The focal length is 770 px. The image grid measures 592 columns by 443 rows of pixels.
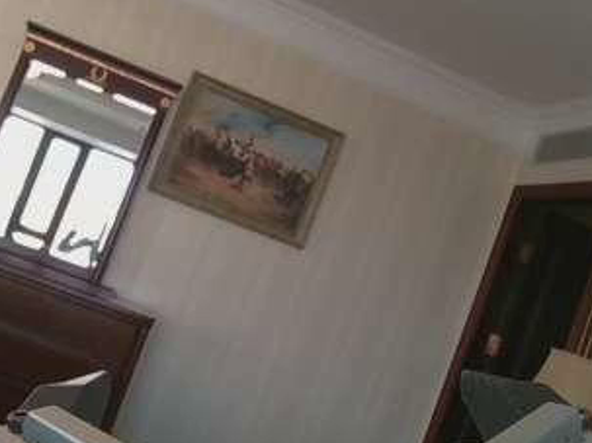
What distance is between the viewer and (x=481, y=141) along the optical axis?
4.040 metres

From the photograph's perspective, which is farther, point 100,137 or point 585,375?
point 100,137

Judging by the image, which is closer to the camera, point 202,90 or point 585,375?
point 585,375

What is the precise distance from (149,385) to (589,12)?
2.432 m

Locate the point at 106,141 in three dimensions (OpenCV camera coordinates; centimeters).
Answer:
(-86.8, -36.7, 346.5)

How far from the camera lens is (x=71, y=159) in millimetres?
3423

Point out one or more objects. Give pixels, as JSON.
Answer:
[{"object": "mirror", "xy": [57, 172]}]

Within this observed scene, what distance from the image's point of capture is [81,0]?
3.467 meters

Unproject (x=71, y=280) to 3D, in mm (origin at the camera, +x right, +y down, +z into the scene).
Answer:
(-972, 252, 3272)

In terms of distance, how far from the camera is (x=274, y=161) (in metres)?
3.724

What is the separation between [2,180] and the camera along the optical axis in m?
3.340

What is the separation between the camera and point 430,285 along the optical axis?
3.970 metres

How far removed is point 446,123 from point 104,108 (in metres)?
1.718

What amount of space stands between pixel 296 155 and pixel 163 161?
2.122 feet

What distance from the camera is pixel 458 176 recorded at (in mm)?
4005

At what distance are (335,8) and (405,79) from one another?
54.6 centimetres

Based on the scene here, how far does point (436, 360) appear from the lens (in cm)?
398.2

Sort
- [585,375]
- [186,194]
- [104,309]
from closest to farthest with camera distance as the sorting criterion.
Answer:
1. [585,375]
2. [104,309]
3. [186,194]
